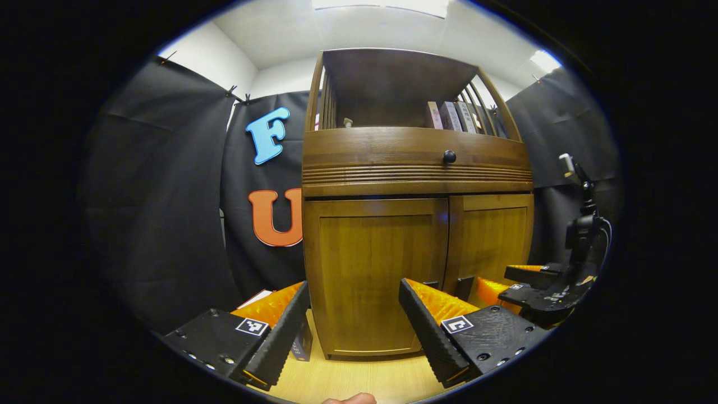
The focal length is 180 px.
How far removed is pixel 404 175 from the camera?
0.309 m

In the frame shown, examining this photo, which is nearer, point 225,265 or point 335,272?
point 335,272

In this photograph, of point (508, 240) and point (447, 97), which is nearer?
point (508, 240)

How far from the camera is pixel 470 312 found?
66mm

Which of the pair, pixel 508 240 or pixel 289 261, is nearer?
pixel 508 240

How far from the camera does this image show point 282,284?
0.747 meters

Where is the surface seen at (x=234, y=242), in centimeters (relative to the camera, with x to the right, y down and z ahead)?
(-60.5, 21.0, 70.8)

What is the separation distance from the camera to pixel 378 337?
1.059 ft

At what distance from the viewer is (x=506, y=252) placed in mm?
284

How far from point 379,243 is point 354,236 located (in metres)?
0.048

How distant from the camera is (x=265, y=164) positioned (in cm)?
75.2

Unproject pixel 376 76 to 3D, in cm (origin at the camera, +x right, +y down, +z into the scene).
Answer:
(7.1, -57.2, 53.2)

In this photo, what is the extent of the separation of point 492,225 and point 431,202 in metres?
0.150

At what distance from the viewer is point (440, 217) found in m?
0.308

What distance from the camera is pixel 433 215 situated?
0.309 m

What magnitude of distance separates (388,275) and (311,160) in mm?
284

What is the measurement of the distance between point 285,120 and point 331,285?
2.883 ft

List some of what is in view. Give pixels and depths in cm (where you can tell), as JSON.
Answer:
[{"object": "light wooden table", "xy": [364, 376]}, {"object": "round dark knob", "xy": [449, 156], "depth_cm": 30.2}]
